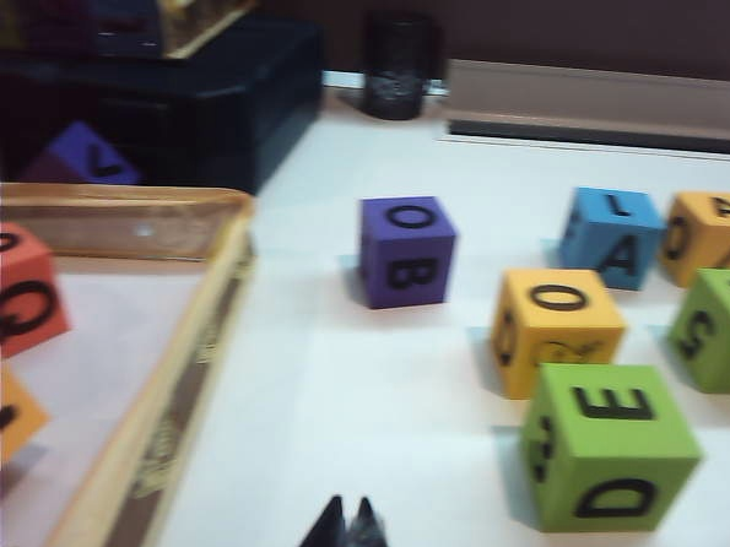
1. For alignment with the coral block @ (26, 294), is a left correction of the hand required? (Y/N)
Y
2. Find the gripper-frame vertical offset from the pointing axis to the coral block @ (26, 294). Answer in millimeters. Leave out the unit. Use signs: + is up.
-58
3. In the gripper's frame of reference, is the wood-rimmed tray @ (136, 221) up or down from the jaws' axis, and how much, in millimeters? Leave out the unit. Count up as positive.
-50
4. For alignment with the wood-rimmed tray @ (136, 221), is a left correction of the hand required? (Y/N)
Y
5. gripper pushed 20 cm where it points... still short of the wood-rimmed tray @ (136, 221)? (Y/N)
Y
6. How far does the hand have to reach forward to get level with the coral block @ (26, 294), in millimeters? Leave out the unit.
182
